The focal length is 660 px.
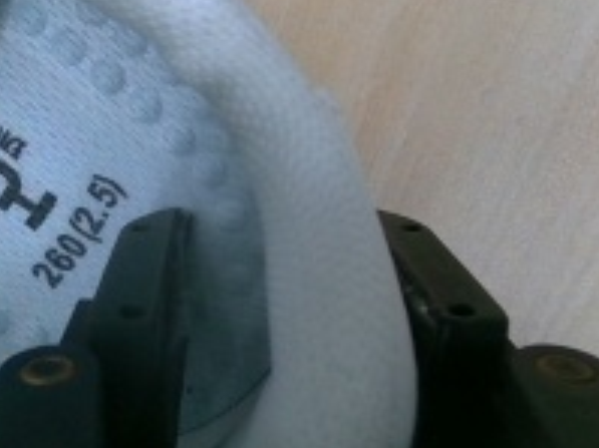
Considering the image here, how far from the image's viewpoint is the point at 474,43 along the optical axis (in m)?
0.144

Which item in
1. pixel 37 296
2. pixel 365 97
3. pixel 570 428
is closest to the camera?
pixel 570 428

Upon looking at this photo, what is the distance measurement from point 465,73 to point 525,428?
96mm

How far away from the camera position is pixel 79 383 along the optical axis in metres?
0.062

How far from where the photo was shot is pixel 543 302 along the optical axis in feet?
0.518

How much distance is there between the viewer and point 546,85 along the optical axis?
0.484 feet

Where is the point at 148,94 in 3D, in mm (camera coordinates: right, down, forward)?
(-24, -20, 100)

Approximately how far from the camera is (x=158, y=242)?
0.287 ft

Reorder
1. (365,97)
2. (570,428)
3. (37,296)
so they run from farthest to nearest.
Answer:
(365,97) > (37,296) > (570,428)

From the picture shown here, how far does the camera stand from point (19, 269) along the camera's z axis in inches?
4.22

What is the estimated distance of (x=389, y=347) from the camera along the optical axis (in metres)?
0.069

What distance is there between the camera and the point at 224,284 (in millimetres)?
103

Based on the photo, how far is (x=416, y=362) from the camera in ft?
0.246

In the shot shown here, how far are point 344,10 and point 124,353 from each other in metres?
0.096

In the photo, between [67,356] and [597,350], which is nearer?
[67,356]

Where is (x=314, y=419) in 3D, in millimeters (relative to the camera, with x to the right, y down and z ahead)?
(1, 19, 64)

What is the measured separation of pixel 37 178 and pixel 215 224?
1.23 inches

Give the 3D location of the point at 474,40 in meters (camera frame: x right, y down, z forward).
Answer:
(0.036, -0.039, 0.143)

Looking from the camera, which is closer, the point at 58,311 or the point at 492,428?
the point at 492,428

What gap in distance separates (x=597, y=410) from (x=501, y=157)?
0.093 metres

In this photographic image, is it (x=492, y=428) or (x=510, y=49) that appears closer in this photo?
(x=492, y=428)

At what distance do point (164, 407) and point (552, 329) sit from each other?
117 mm

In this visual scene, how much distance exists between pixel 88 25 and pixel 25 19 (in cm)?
1.0
